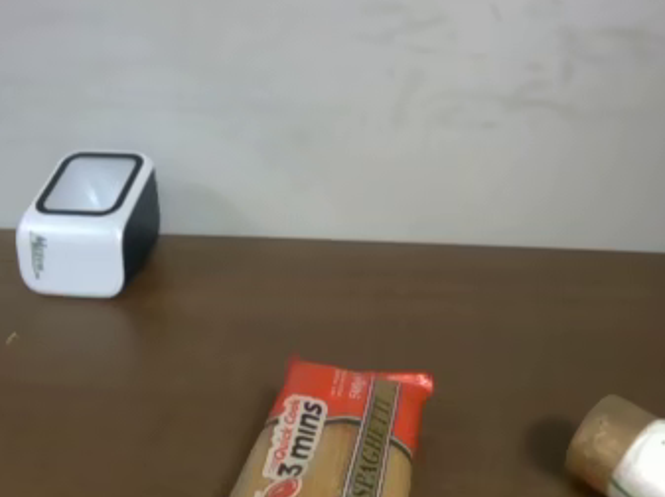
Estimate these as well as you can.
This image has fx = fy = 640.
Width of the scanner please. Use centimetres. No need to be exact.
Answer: 12
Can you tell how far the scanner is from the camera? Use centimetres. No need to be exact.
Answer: 51
